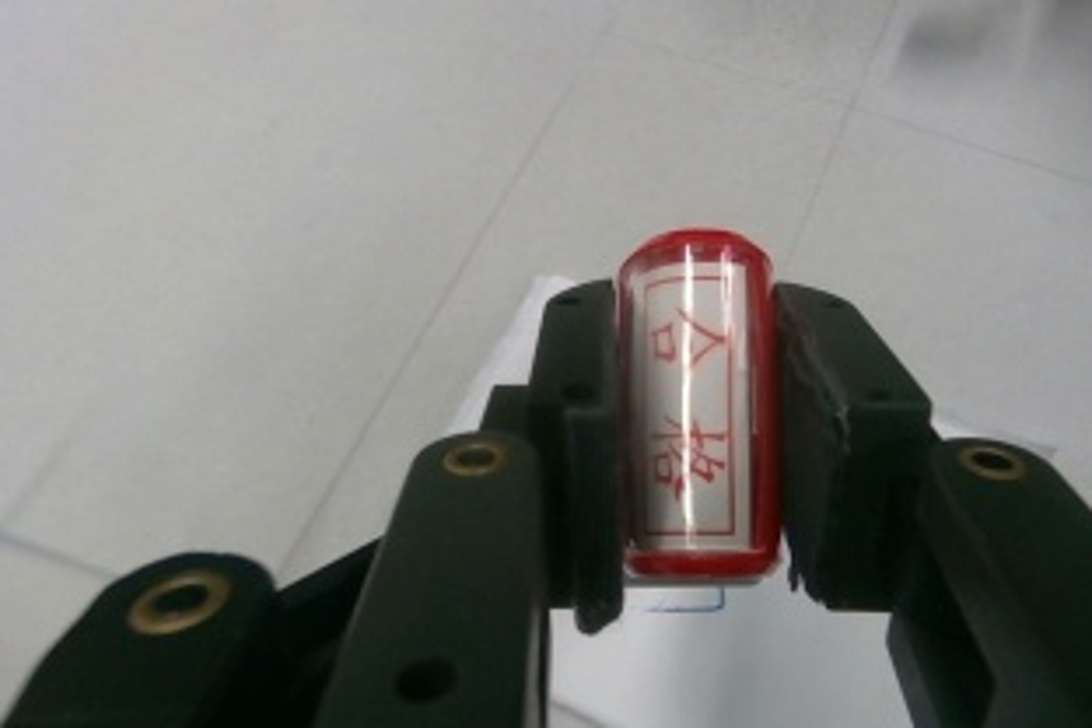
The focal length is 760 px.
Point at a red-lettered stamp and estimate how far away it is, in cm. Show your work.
Position in the image: (698, 421)
Edges: (693, 229), (703, 582)
Size in pixels = √((703 - 693)² + (582 - 229)²) = 353 px
True size ≈ 4.9 cm
Depth = focal length × true size / size in pixels = 760 × 4.9 / 353 = 10.5 cm
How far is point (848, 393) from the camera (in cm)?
8.4
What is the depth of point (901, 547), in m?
0.086
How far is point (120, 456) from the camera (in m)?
0.211
